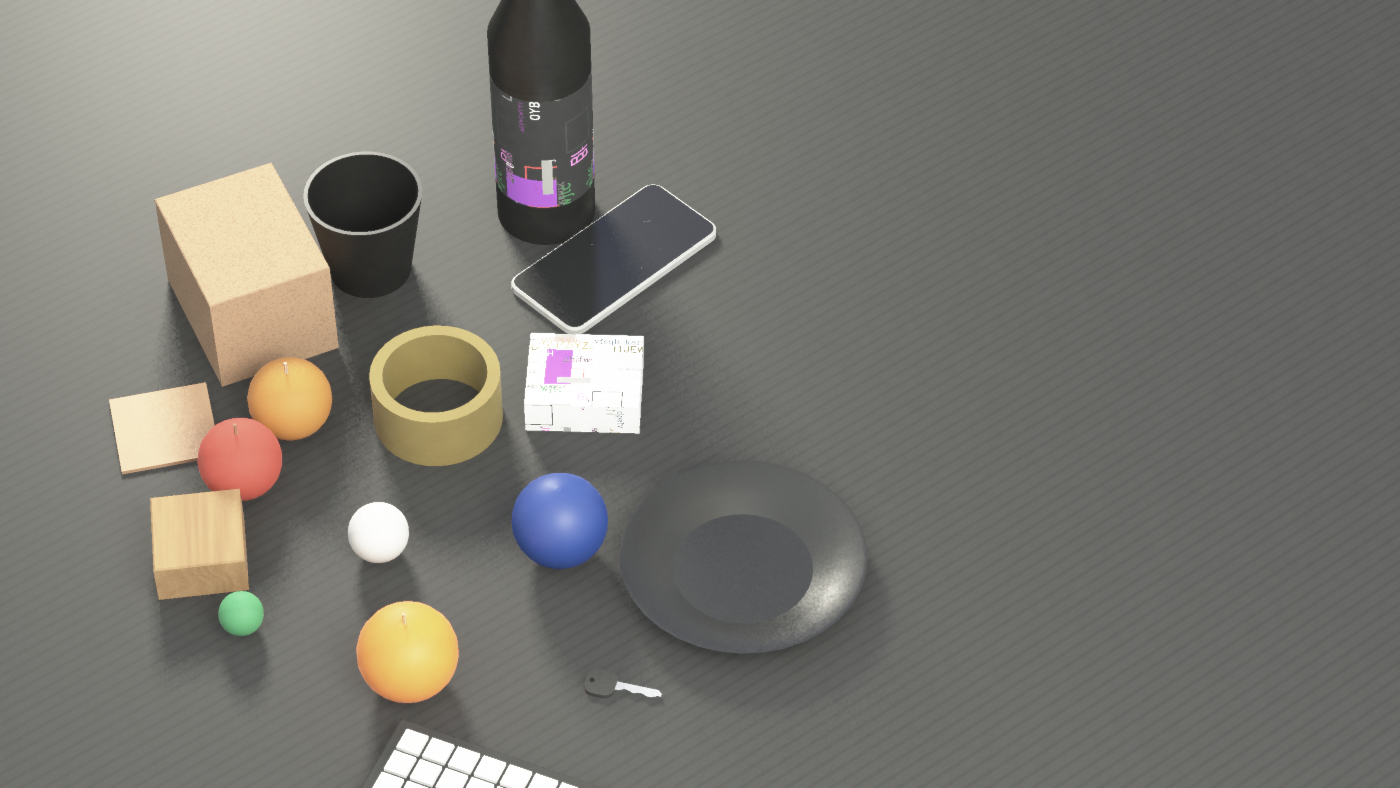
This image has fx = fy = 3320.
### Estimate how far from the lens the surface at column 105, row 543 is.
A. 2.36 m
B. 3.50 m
A

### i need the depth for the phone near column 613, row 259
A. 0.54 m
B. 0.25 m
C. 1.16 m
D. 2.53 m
D

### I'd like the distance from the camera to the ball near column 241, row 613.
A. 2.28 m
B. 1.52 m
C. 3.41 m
A

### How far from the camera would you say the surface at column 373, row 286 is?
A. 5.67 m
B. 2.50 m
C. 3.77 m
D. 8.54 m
B

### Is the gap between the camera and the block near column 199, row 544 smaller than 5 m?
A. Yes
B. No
A

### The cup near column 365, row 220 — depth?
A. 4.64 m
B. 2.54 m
B

